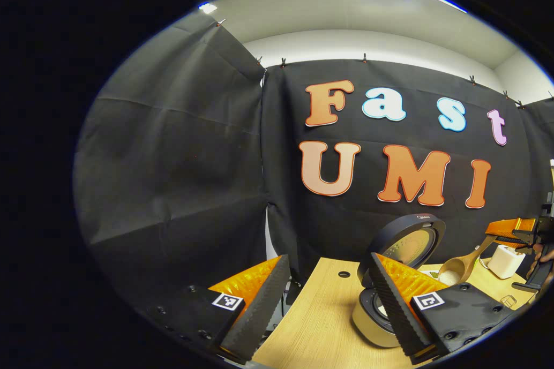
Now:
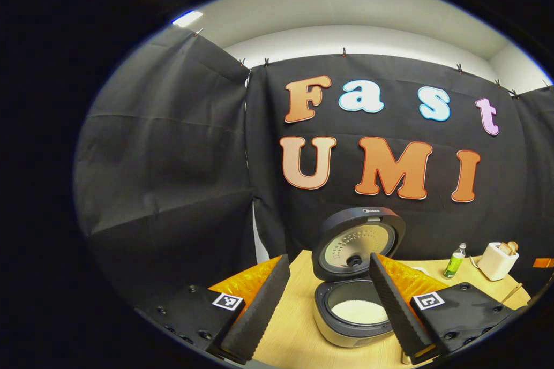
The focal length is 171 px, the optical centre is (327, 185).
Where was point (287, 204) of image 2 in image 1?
[303, 211]
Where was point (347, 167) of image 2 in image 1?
[370, 174]
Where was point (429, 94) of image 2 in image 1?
[447, 105]
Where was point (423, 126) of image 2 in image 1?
[441, 136]
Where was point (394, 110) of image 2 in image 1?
[415, 119]
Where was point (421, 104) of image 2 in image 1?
[440, 114]
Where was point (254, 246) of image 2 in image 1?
[265, 254]
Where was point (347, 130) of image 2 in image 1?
[370, 137]
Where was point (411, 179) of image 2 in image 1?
[431, 187]
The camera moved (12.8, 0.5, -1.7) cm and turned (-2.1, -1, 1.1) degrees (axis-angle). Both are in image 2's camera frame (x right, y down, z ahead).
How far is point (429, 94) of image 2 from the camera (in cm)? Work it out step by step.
Same point in image 1: (447, 105)
Lens distortion: too large to triangulate
Estimated depth ~ 68.6 cm
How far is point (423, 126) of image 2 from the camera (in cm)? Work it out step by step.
Same point in image 1: (441, 136)
Lens distortion: too large to triangulate
Estimated depth ~ 72.4 cm
